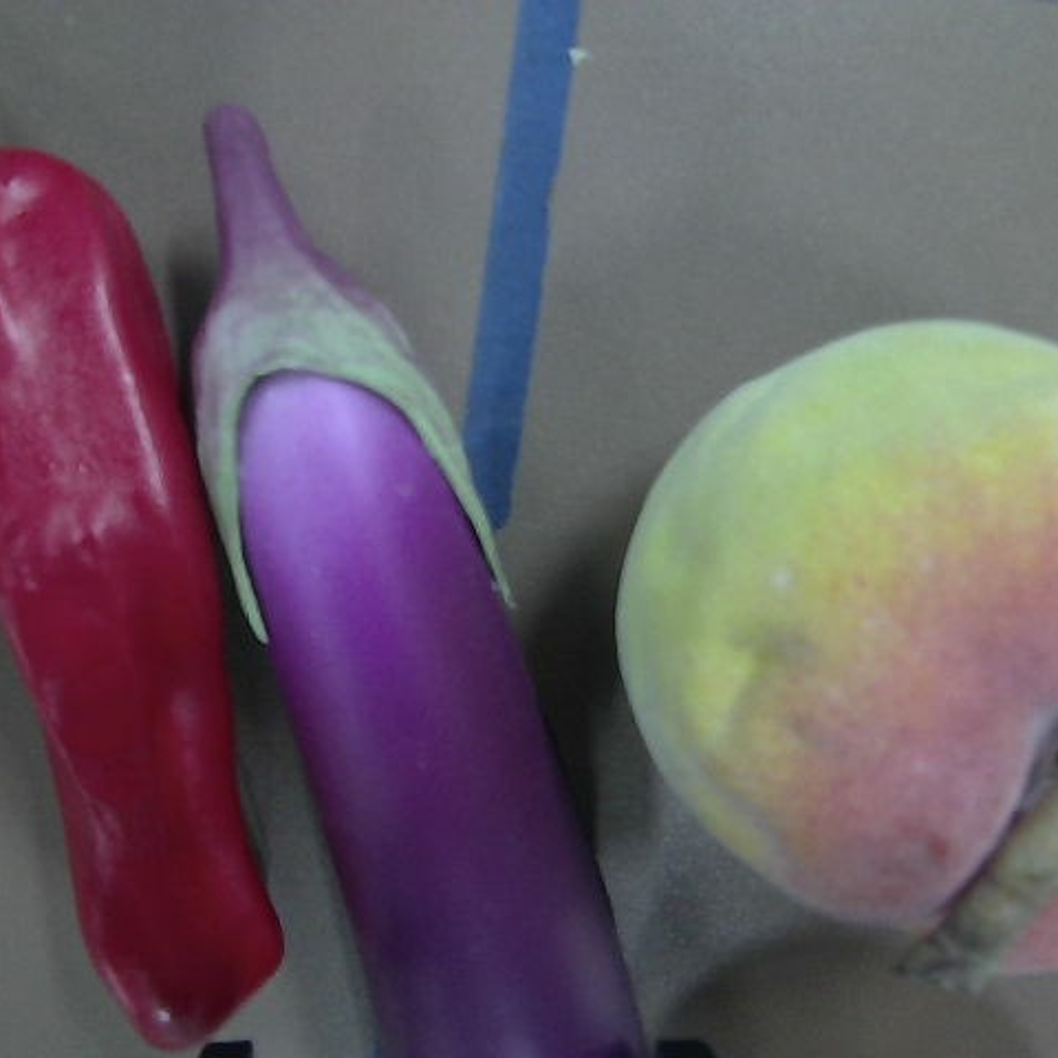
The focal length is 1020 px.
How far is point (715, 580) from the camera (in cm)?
11.7
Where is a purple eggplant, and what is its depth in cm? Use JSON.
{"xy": [360, 541], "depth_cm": 13.5}
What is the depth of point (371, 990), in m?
0.144
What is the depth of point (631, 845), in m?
0.176
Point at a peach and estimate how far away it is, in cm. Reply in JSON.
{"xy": [854, 600], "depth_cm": 10.8}
